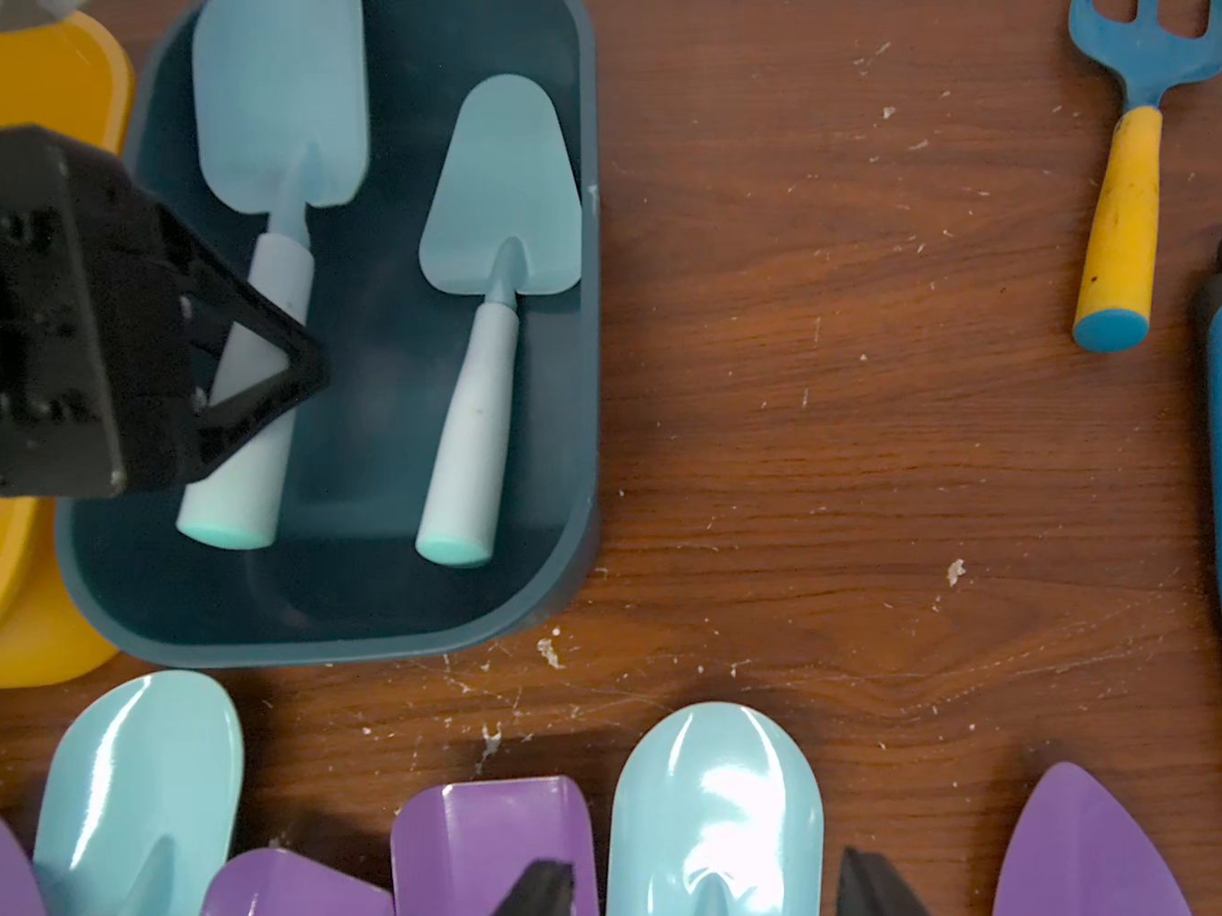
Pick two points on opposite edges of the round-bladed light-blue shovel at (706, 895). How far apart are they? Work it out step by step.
Real size ≈ 7.2 cm
Opposite edges: (608, 890), (819, 902)
Size in the image = sqrt((819 - 608)^2 + (902 - 890)^2) = 211 px
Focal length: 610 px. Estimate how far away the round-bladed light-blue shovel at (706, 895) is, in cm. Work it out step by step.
Distance = focal length * real size / size in the image = 610 * 7.2 / 211 = 20.8 cm
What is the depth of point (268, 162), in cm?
23.4
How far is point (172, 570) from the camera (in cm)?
21.4
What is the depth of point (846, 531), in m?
0.25
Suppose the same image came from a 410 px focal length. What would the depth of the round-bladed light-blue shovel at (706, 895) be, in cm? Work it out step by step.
Distance = focal length * real size / size in the image = 410 * 7.2 / 211 = 14.0 cm
